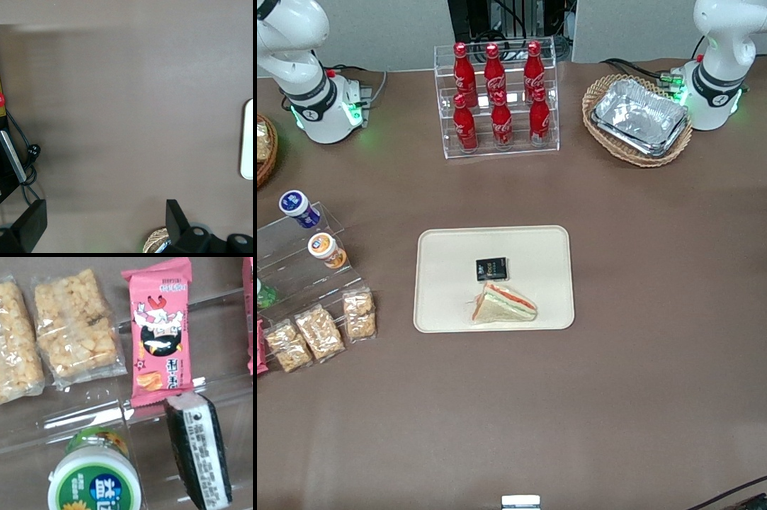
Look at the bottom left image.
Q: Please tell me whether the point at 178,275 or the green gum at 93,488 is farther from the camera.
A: the point at 178,275
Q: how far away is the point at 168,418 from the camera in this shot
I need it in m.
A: 0.25m
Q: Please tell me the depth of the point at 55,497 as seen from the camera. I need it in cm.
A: 20cm
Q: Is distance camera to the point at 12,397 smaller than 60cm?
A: yes
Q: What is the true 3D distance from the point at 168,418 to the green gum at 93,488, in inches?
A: 3in
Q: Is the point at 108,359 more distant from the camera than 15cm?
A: yes
